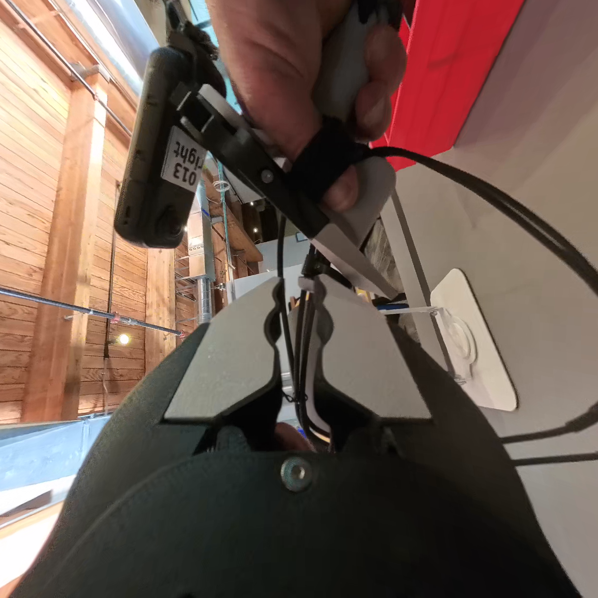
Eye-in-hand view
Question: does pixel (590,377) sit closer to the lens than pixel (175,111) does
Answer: No

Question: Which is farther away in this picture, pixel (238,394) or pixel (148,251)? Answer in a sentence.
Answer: It would be pixel (148,251).

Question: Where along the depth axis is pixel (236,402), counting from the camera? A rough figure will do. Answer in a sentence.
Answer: I'd say 7 cm.

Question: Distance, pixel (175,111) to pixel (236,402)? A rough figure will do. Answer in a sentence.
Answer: My estimate is 16 cm.

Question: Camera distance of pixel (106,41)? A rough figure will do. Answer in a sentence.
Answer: The camera is 273 cm from pixel (106,41).

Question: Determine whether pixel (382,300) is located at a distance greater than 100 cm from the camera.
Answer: Yes

